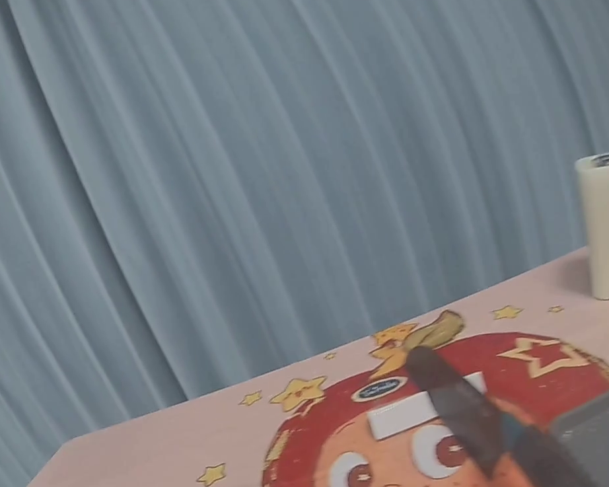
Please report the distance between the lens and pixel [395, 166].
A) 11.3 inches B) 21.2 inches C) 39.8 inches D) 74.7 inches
C) 39.8 inches
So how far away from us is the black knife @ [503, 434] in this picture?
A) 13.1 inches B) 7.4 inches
B) 7.4 inches
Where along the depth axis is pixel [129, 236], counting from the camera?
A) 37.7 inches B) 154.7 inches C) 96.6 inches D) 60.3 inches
A) 37.7 inches
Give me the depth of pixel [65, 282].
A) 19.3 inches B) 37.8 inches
B) 37.8 inches
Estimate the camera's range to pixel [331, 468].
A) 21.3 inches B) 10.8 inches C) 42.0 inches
B) 10.8 inches
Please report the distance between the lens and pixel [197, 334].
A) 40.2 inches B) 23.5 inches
A) 40.2 inches
